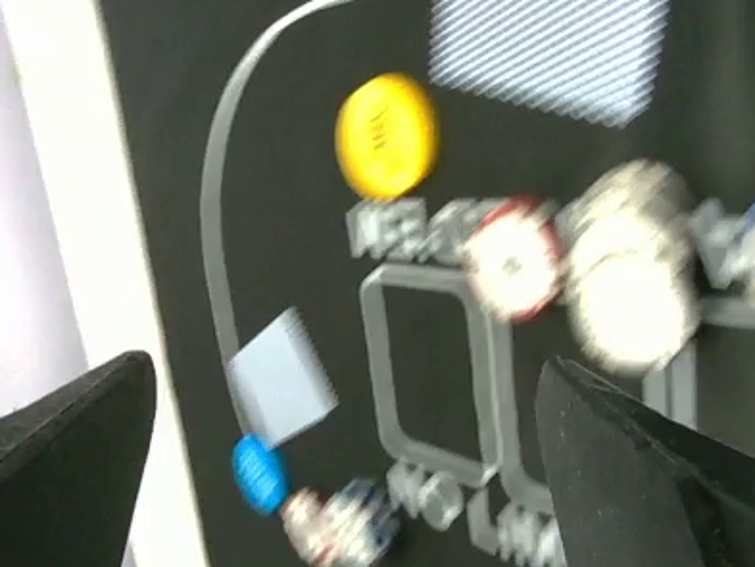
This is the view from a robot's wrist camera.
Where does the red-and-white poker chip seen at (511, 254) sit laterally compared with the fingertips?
Right: 6.1 cm.
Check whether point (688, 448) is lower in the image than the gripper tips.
Yes.
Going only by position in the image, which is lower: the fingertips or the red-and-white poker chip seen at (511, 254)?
The fingertips.
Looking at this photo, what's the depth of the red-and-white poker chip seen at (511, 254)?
~29.0 cm.
